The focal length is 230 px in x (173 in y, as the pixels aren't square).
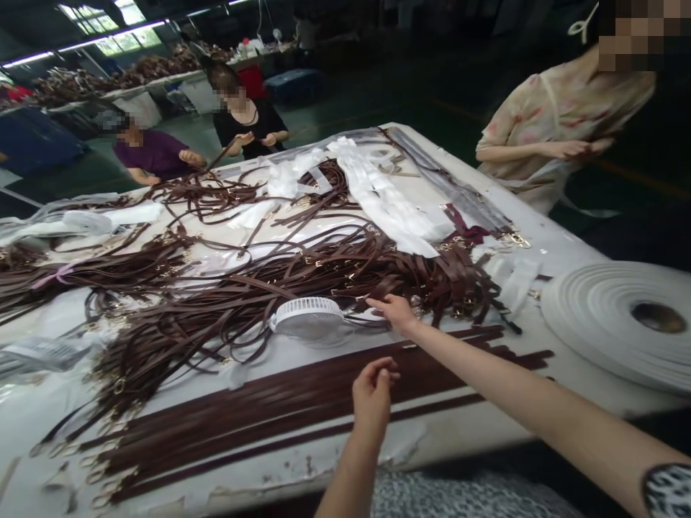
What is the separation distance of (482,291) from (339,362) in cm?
45.8

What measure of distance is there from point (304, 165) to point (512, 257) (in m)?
1.179

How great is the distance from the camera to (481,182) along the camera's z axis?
3.386 ft

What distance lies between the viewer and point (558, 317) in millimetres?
585

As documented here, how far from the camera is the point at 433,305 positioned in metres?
0.647

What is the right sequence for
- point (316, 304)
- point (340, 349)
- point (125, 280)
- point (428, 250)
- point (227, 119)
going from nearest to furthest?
1. point (316, 304)
2. point (340, 349)
3. point (428, 250)
4. point (125, 280)
5. point (227, 119)

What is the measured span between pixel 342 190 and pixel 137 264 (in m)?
0.975

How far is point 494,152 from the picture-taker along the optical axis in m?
1.051

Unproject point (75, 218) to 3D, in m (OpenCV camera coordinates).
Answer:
(-1.365, -0.268, 1.074)

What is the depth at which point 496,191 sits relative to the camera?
0.975 m

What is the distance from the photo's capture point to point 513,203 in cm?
93.0

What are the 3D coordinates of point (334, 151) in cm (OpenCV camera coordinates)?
(-7.2, -90.3, 143.8)

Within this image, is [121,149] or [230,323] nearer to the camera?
[230,323]

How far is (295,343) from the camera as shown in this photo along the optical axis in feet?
2.162

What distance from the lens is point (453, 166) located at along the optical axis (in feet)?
3.874

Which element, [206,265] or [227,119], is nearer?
[206,265]

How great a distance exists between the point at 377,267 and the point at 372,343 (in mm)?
287

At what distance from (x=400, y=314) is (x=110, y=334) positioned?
101.2 centimetres

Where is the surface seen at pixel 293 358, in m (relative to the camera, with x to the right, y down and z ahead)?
(-0.150, 0.382, 0.643)

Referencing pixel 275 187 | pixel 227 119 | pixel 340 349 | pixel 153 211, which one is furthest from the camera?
pixel 227 119

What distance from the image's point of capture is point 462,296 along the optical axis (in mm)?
615

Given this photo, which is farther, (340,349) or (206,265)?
(206,265)

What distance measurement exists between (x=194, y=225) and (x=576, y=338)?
1548 mm
